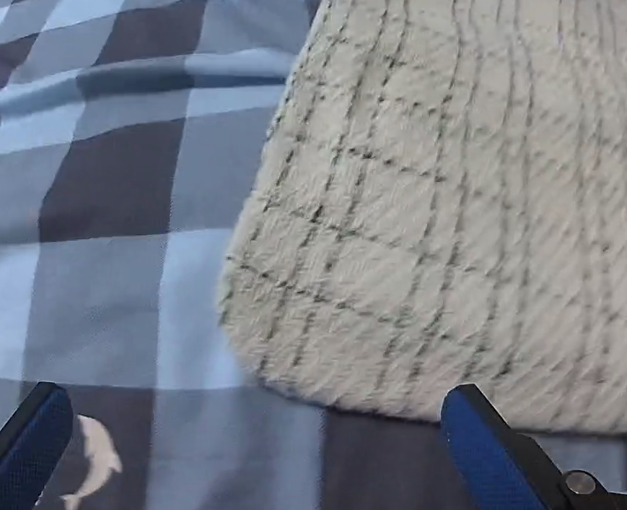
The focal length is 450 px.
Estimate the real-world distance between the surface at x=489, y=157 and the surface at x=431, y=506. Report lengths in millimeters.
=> Around 174 mm.
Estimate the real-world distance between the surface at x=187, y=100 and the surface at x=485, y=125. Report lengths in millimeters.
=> Around 174 mm.
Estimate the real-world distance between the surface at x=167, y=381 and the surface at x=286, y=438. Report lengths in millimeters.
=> Around 59 mm.
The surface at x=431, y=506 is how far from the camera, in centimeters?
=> Around 16.1 cm.
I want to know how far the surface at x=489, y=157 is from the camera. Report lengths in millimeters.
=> Around 222 mm.
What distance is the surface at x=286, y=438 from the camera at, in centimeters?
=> Around 17.4 cm.
